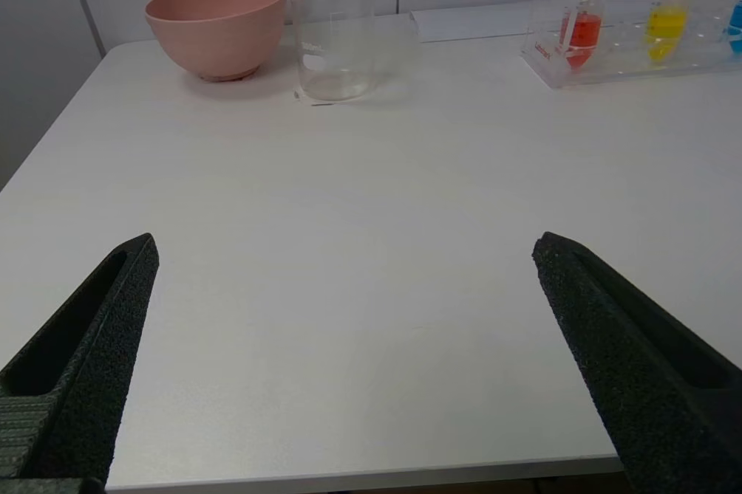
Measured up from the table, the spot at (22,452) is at sixteen centimetres.
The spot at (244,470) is zero centimetres above the table.
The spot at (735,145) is zero centimetres above the table.
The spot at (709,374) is fifteen centimetres above the table.
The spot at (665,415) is fourteen centimetres above the table.
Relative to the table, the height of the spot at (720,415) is fifteen centimetres.
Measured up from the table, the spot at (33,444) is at sixteen centimetres.
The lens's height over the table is twenty-two centimetres.
